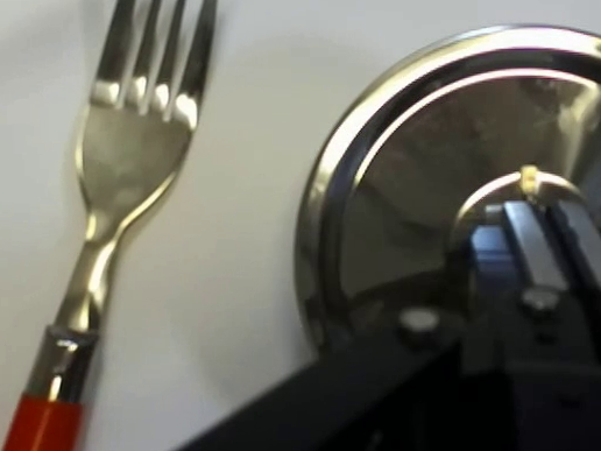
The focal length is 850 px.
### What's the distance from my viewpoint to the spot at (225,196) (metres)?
0.215

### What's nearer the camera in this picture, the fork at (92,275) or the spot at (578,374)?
spot at (578,374)

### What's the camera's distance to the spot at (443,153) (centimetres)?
18.9

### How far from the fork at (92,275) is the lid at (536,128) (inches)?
4.3

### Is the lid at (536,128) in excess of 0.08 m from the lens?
Yes.

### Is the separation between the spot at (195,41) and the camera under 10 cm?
No.

